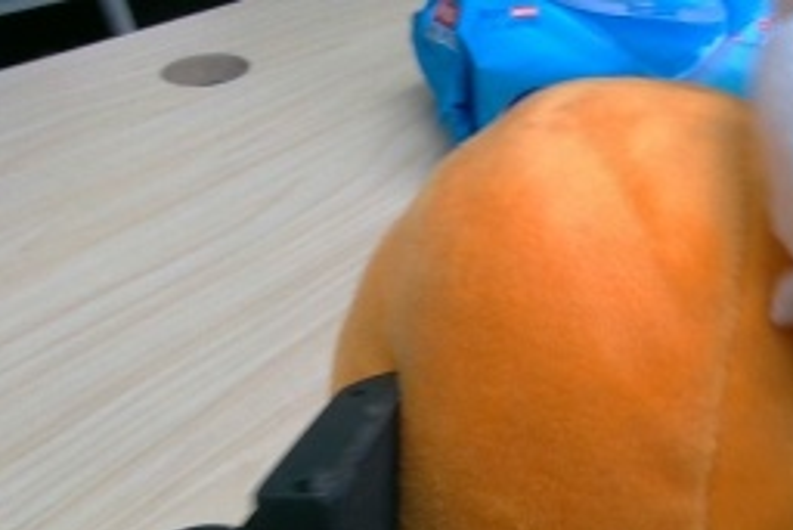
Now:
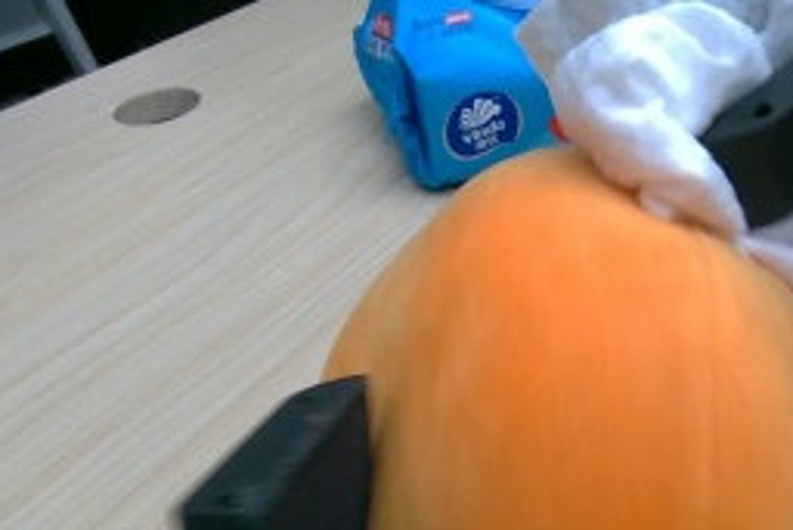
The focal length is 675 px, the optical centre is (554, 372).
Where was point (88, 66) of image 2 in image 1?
[126, 27]
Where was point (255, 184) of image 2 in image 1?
[299, 155]
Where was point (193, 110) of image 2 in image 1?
[241, 77]
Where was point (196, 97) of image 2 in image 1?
[245, 65]
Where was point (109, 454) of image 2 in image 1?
[132, 406]
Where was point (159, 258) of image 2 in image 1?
[196, 217]
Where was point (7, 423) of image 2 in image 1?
[29, 364]
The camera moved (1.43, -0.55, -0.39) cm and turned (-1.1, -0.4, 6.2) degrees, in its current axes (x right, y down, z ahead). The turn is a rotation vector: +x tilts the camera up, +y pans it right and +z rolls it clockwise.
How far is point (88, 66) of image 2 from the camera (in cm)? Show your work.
In image 1: (126, 27)
Lens distortion: small
Without the rotation = (126, 27) rotated by (1.1, 0.4, -6.2) degrees = (93, 61)
Shift in x = 93 - 88 = 5 px, too small to triangulate
Depth: about 169.3 cm
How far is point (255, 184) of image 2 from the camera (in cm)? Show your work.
In image 1: (299, 155)
Lens distortion: small
Without the rotation = (299, 155) rotated by (1.1, 0.4, -6.2) degrees = (280, 170)
Shift in x = 280 - 255 = 25 px
Pixels from centre = 280 - 554 = -274 px
Depth = (focal length * move right - pixels from centre * move ahead) / shift = (675 * 1.43 - (-274) * (-0.39)) / 25 = (965.25 - 106.86) / 25 = 858.39 / 25 = 34.3 cm
